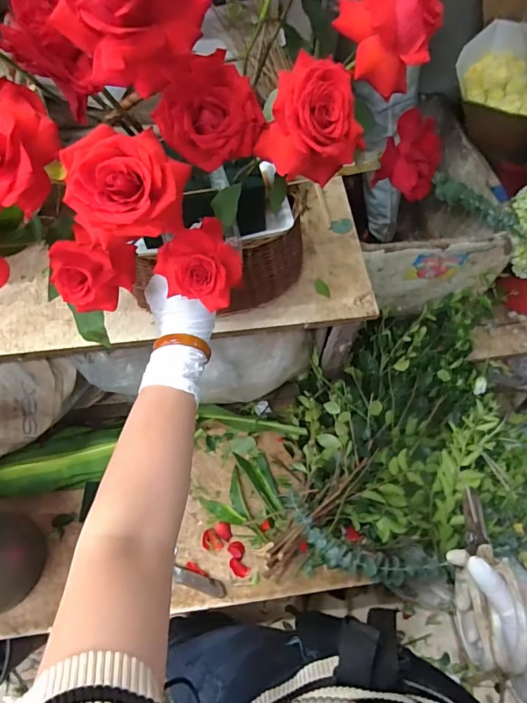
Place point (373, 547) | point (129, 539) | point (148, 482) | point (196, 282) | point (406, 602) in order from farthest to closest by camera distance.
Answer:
point (406, 602) → point (373, 547) → point (196, 282) → point (148, 482) → point (129, 539)

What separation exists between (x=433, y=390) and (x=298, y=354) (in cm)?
35.3

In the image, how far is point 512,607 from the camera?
373mm

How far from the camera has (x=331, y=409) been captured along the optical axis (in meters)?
0.894

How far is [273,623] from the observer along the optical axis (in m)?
1.187

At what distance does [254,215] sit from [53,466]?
79.4 centimetres

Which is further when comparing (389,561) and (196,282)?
(389,561)

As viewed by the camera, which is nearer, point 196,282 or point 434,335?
point 196,282

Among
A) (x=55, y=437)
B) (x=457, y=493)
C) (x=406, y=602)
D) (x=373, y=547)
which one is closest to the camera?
(x=457, y=493)

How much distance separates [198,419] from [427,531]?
0.530 meters

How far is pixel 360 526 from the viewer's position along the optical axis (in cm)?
87.5

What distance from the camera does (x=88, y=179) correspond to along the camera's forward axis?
0.283 metres

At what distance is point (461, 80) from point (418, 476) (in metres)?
0.853

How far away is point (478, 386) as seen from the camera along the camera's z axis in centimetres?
105.3

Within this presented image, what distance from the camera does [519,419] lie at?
108.3cm

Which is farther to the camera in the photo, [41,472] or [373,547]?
[41,472]

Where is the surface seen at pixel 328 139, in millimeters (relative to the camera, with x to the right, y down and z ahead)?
(47, -152, 311)

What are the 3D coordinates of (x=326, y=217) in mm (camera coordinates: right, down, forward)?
(109, -232, 750)

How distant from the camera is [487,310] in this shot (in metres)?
1.028

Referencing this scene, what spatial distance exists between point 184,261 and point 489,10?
92.6 centimetres

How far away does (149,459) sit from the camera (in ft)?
1.178

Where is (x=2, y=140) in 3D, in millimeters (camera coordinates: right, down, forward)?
(-171, -138, 284)

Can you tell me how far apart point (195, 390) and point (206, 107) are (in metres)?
0.246
